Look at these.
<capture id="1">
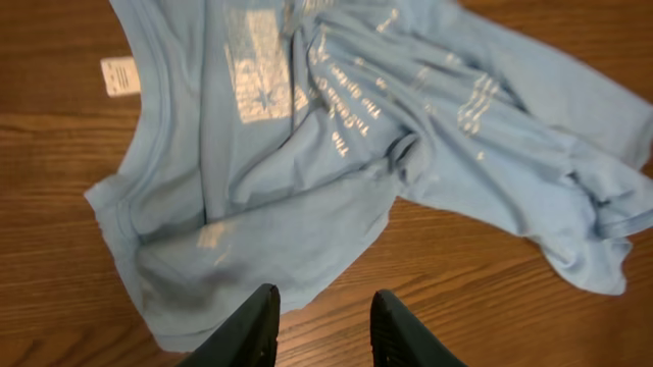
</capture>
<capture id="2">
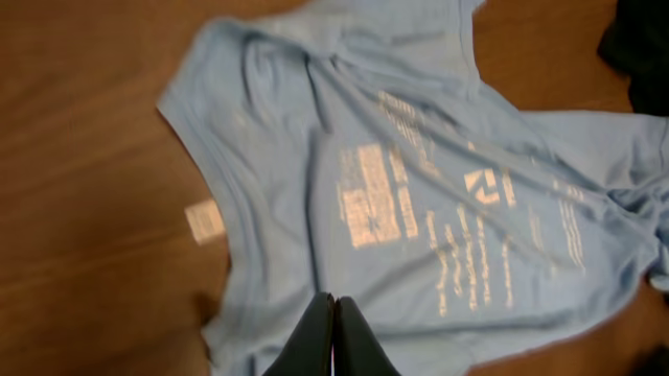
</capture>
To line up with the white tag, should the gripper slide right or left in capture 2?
Left

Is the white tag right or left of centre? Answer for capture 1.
Left

